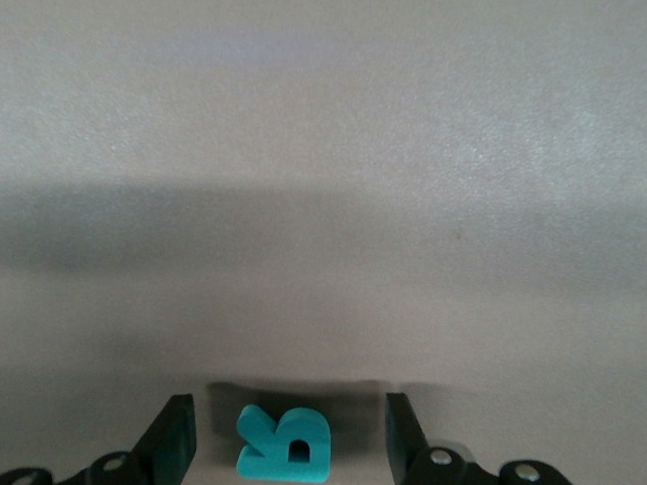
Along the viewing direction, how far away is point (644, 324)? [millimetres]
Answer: About 156 millimetres.
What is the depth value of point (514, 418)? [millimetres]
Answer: About 161 millimetres.
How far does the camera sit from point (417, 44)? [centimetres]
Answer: About 14.6 centimetres.
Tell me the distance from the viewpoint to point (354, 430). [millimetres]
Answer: About 162 millimetres.
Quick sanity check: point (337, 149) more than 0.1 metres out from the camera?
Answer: Yes.
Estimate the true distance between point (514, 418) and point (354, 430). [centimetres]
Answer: About 6.0 centimetres.
